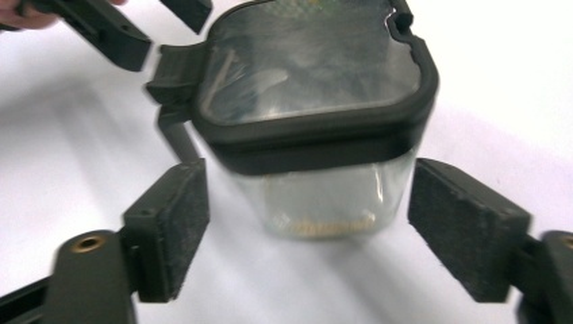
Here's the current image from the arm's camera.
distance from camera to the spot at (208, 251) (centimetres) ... 16
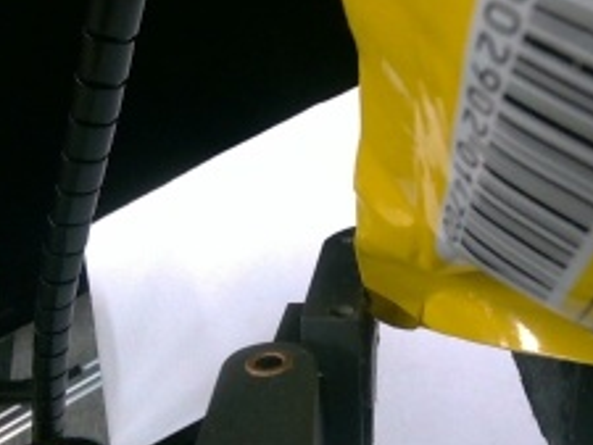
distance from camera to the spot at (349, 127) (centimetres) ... 37
